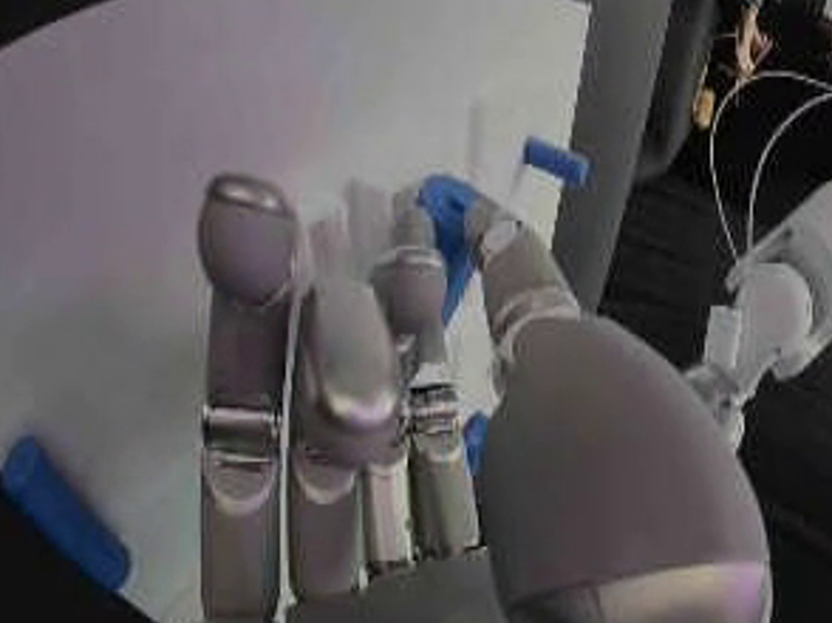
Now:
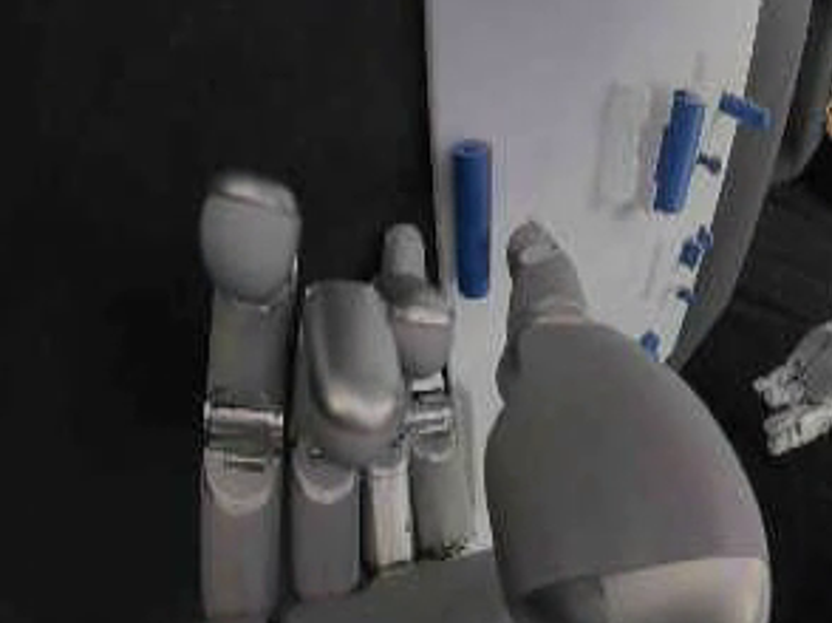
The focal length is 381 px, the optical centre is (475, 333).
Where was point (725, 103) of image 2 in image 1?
[533, 157]
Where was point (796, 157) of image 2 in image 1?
[662, 153]
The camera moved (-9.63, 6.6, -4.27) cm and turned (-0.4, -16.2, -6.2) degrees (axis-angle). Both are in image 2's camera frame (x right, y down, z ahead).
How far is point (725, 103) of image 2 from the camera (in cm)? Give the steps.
Match in image 1: (533, 157)
Lens distortion: too large to triangulate
Depth: about 24.9 cm
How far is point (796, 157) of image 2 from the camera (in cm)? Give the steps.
Match in image 1: (662, 153)
Lens distortion: too large to triangulate
Depth: about 107.0 cm
